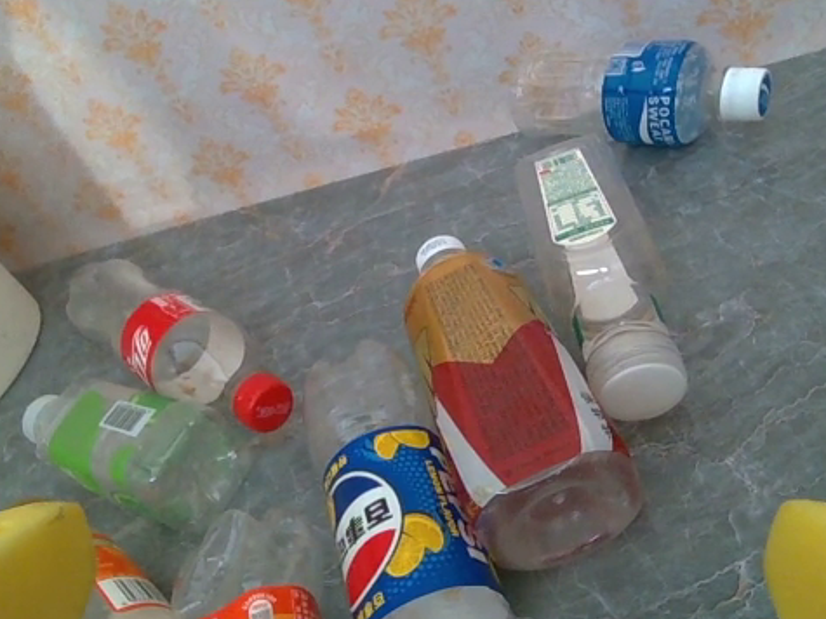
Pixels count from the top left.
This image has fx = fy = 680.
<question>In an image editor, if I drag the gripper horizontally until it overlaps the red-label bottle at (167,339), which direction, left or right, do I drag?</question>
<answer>left</answer>
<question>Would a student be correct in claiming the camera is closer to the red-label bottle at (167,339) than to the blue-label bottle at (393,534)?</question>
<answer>no</answer>
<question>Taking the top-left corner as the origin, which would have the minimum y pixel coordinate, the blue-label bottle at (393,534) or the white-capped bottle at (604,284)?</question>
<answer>the white-capped bottle</answer>
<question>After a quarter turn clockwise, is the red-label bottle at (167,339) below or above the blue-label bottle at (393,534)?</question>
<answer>above</answer>
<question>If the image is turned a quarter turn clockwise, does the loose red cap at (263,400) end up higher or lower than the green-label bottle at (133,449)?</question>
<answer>lower</answer>
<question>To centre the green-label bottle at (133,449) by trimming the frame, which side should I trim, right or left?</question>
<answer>right</answer>
